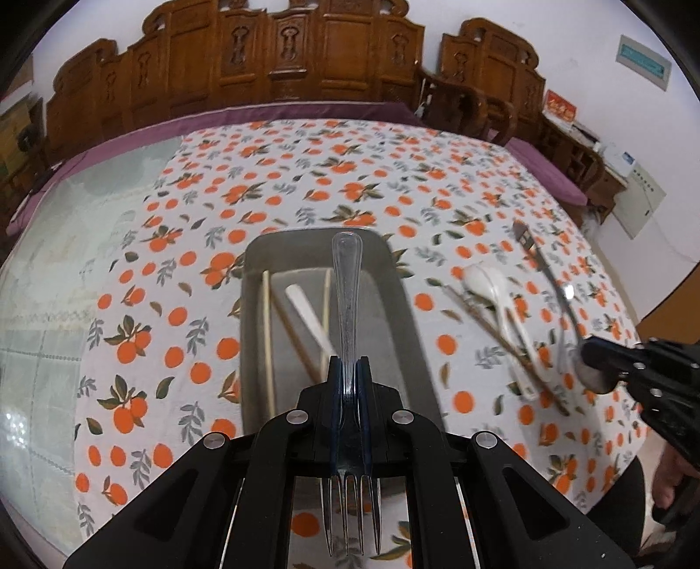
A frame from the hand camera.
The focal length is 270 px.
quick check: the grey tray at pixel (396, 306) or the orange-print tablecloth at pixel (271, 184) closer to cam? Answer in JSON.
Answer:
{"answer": "grey tray"}
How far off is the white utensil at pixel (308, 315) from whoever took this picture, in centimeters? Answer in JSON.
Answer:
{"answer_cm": 23.0}
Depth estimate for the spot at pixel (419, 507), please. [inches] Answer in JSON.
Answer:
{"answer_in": 1.8}
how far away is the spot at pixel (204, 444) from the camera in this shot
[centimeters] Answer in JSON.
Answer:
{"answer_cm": 6.2}
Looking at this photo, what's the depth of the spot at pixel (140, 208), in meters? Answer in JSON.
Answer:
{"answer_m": 0.303}
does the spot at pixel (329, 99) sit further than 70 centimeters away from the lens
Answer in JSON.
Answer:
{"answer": true}
